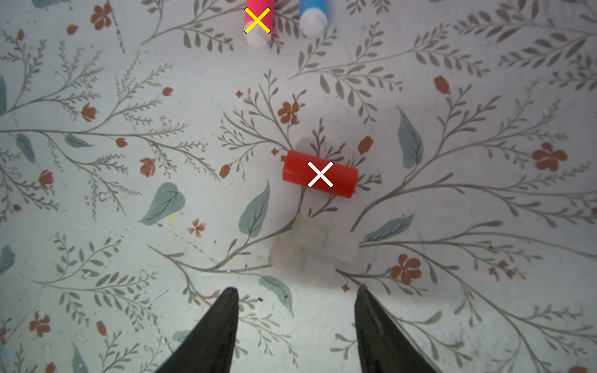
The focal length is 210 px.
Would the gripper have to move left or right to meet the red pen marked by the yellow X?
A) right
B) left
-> B
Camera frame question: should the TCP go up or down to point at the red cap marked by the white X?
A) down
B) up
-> B
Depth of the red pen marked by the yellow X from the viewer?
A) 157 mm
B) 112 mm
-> B
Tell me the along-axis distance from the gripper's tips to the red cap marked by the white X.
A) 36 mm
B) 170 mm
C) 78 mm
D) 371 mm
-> A
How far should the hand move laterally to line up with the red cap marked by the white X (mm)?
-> 14 mm right.
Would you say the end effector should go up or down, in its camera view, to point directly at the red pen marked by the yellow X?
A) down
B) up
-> B
